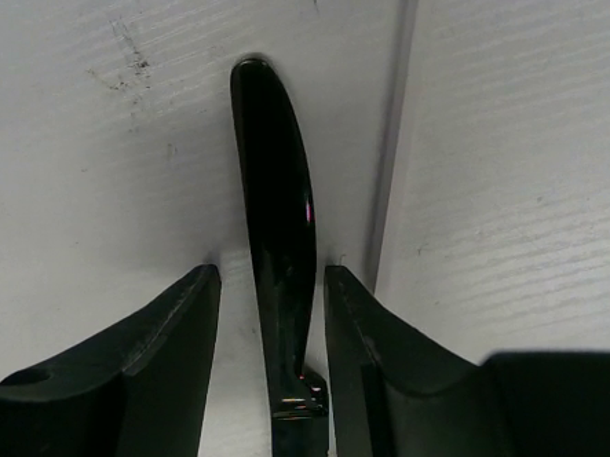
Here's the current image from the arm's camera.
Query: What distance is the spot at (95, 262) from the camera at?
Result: 0.144 meters
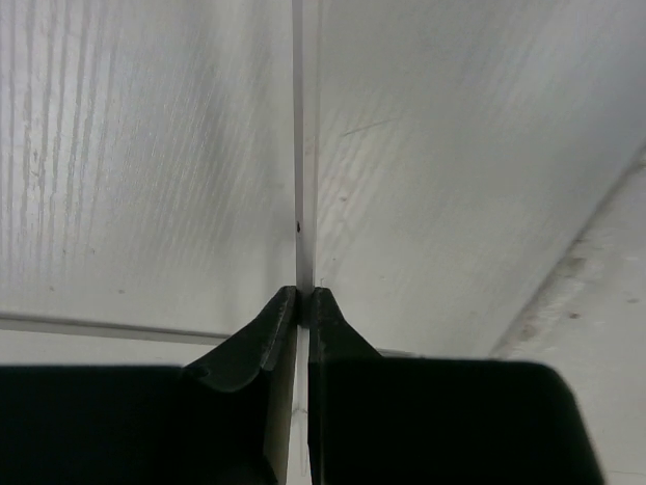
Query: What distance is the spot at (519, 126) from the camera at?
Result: 0.163 meters
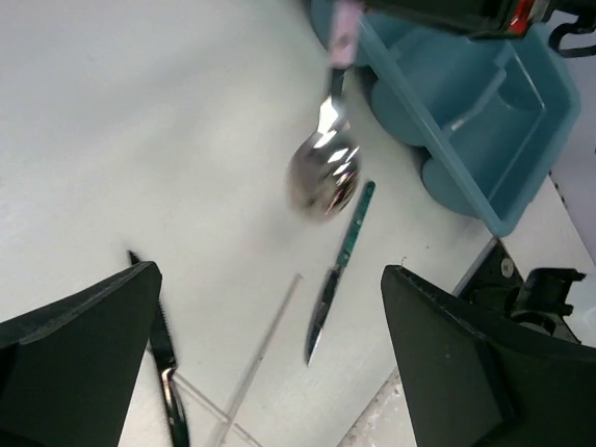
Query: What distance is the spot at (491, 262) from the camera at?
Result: 0.617 meters
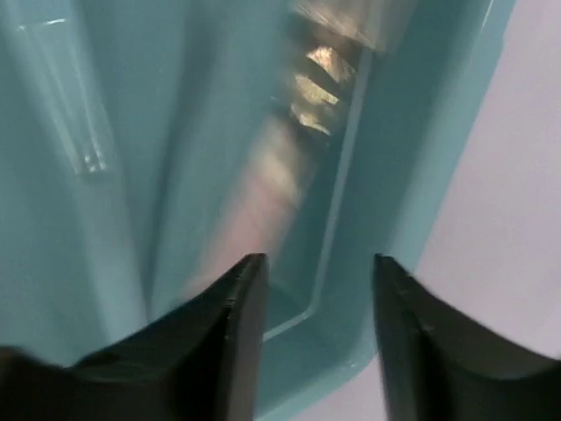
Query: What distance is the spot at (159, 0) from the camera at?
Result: 0.185 meters
